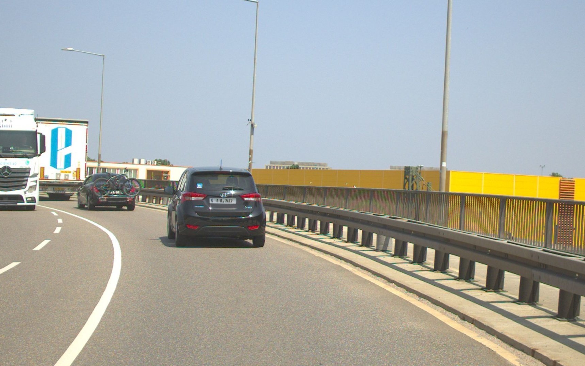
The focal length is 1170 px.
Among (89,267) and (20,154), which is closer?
(89,267)

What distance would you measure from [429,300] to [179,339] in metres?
4.03

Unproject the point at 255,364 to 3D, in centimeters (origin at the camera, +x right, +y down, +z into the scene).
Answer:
(-28, 139, 905)

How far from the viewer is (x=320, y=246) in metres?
22.1

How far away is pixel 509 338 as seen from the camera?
10.5 m

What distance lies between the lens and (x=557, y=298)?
1316cm

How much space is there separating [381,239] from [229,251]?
329 centimetres

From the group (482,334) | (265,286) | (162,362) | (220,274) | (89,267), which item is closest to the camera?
(162,362)

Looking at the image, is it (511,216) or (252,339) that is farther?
(511,216)

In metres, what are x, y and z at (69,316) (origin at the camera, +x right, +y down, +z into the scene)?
(-2.25, 1.34, 11.78)

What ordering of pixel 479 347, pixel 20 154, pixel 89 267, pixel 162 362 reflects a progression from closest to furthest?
pixel 162 362 < pixel 479 347 < pixel 89 267 < pixel 20 154

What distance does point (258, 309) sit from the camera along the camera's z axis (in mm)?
12496

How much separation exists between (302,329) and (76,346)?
2.29 meters

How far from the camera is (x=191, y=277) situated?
1601cm

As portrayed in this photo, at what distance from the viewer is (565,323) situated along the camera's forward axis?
11098mm

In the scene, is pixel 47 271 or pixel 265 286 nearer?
pixel 265 286

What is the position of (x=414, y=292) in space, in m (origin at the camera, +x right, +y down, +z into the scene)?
(1.51, 1.35, 14.50)

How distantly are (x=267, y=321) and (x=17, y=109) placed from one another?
1389 inches

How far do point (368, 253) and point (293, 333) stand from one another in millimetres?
8759

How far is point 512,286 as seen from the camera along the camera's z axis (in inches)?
561

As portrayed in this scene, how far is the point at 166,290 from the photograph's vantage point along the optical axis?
14450 mm

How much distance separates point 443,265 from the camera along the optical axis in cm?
1705

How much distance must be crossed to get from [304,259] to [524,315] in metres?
8.00
